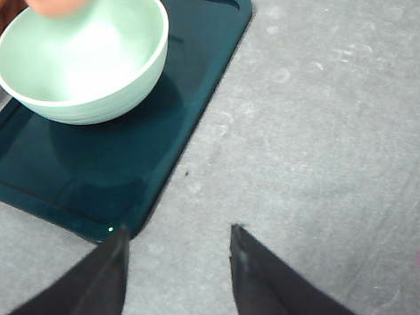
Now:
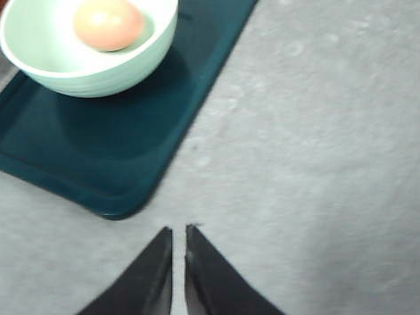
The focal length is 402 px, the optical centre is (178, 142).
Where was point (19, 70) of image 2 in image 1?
[12, 99]
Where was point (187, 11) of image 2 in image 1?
[178, 40]
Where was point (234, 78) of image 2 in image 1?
[225, 105]
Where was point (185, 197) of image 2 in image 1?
[178, 223]
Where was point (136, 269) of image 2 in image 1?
on the gripper
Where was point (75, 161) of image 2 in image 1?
[68, 188]
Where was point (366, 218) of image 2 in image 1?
[355, 242]
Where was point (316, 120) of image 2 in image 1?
[304, 146]
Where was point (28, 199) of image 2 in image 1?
[22, 227]
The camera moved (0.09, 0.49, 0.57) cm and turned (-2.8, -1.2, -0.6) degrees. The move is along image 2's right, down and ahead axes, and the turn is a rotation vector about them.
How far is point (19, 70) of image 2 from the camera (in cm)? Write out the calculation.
Same point in image 1: (12, 99)
Lens distortion: small
Corrected for the turn = (12, 99) rotated by (2.8, 1.2, 0.6) degrees = (21, 78)
Disparity in y = 78 - 70 = 8 px, too small to triangulate
Depth by eye ≈ 35.1 cm
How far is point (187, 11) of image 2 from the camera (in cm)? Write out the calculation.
Same point in image 1: (178, 40)
Lens distortion: small
Corrected for the turn = (178, 40) rotated by (2.8, 1.2, 0.6) degrees = (188, 19)
Disparity in y = 19 - 11 = 8 px, too small to triangulate
Depth by eye ≈ 35.9 cm
